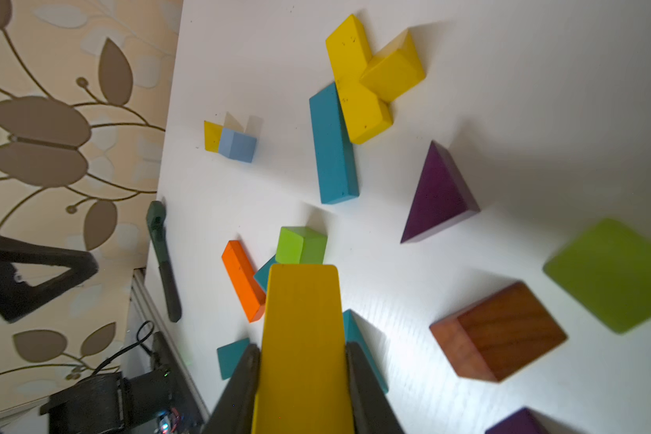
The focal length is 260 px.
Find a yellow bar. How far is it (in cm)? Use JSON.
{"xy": [303, 402], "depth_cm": 7.6}
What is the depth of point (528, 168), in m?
0.138
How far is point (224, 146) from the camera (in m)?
0.306
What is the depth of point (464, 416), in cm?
15.5
